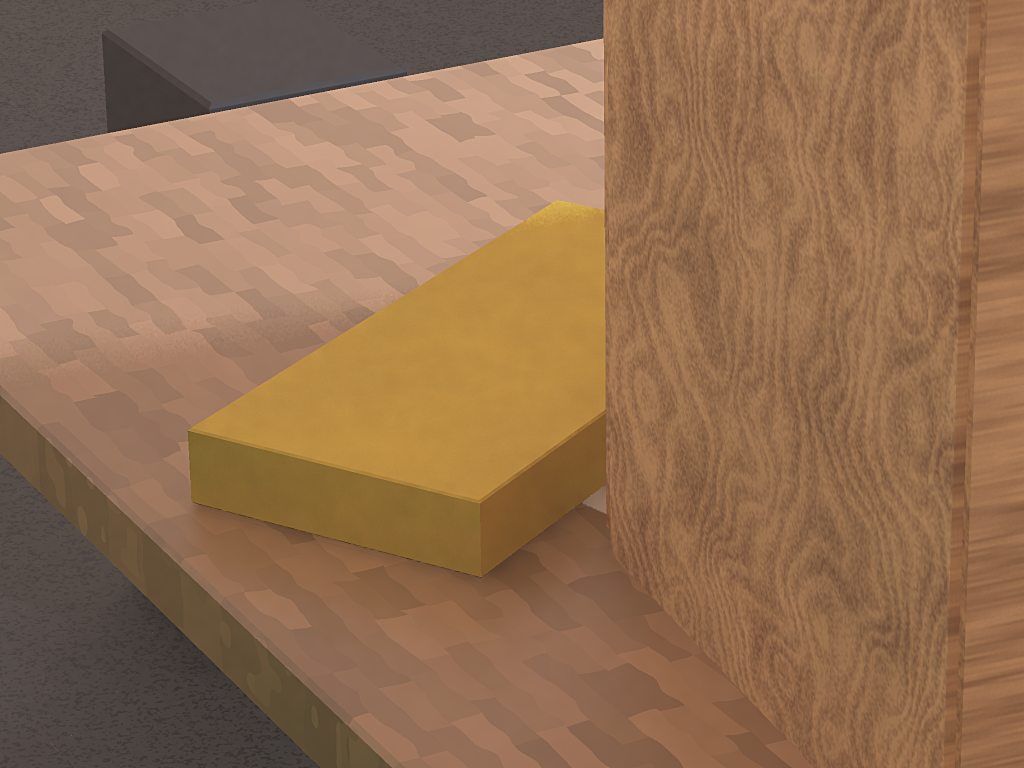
### Measure how far the box at (436,410) and the point at (958,711) are from each other. Roughly is fine.
around 0.3 meters

### checking depth order, the box at (436,410) or the point at (898,627) nearer the camera?
the point at (898,627)

### how far apart the point at (898,627) and the point at (750,381)
Roughly is fine.
around 0.1 meters

### Is the gap between the camera and the point at (750,381) smaller than 0.69 meters? Return a boolean.
false

### So how far away from us is the point at (714,275) in this picture? Roughly is fine.
around 1.2 meters

### How do the point at (958,711) and the point at (416,449) compare, which is closer to the camera?
the point at (958,711)

### What's the distance from my viewpoint to the point at (305,363)? Roughly is fine.
around 1.4 meters

### depth from camera for the point at (510,677)
Roughly is fine.
around 1.3 meters

